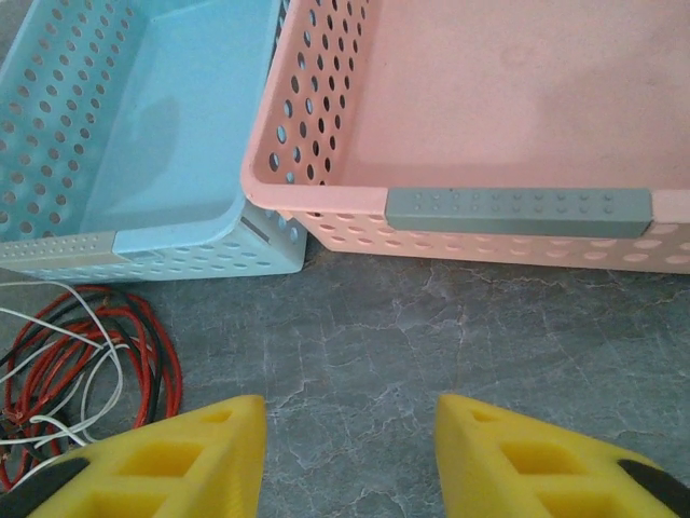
the grey strip at pixel <568, 213> depth (from camera): 12.7 cm
the grey strip at pixel <568, 213> grip opening: 1.5 cm
length estimate for the grey strip at pixel <568, 213>: 7.9 cm
the pink basket at pixel <470, 130>-the blue basket at pixel <130, 97> closer to camera: the pink basket
